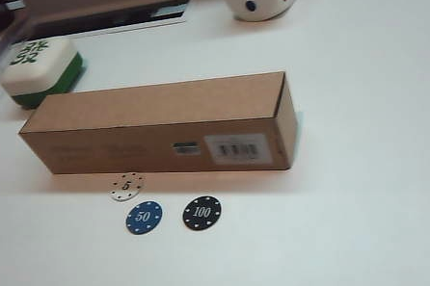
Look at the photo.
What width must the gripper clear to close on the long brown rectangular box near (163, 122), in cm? 9 cm
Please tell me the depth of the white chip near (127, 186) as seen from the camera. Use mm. 470 mm
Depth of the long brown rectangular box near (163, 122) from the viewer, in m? 0.41 m
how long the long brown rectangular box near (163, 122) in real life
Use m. 0.30 m
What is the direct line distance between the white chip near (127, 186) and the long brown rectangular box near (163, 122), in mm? 96 mm
